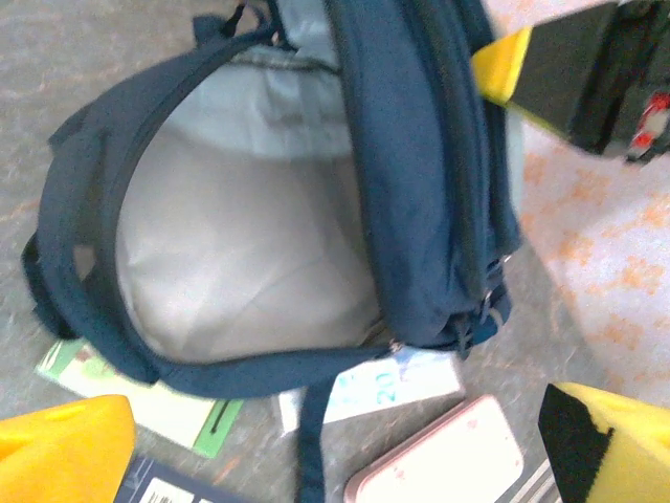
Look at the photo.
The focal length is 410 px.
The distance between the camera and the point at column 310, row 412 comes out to 37.4 cm.
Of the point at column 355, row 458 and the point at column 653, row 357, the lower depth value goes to the point at column 355, row 458.
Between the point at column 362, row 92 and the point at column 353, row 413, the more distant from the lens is the point at column 353, row 413.
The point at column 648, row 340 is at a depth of 58.1 cm.
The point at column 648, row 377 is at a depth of 59.3 cm.
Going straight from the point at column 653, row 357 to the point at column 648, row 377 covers 3.5 cm.
